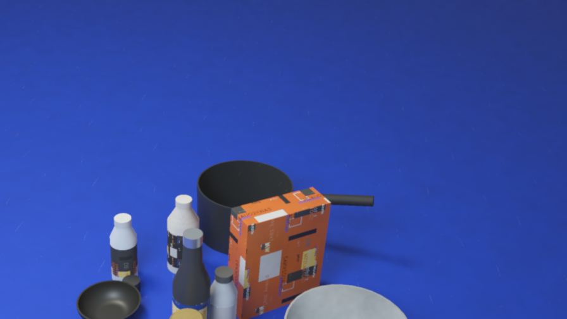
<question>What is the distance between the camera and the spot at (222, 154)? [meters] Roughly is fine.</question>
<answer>1.7</answer>
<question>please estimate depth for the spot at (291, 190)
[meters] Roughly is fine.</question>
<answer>1.3</answer>
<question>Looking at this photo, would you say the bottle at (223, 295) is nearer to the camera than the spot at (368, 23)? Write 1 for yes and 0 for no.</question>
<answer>1</answer>
